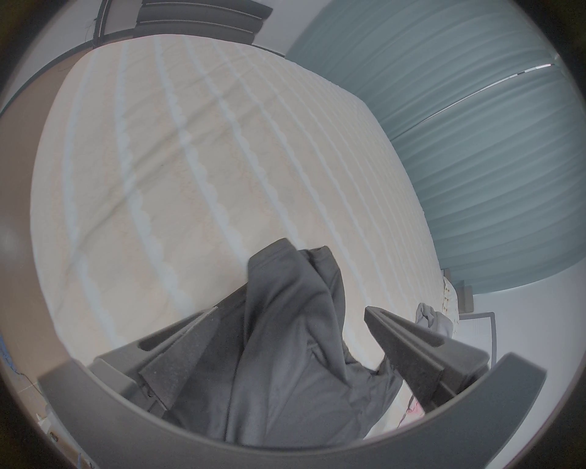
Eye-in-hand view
Query: Please report the distance between the lens and the surface at [152, 281]. Roughly is fine.
Result: About 0.11 meters.
Query: How much distance separates the camera from the surface at [387, 179]? Roughly is fine.
Result: About 0.53 meters.
Query: Distance from camera: which is greater, the surface at [394, 121] or the surface at [155, 206]?
Result: The surface at [394, 121].
Query: Depth to the surface at [292, 169], please. Roughly is fine.
Result: About 0.24 meters.
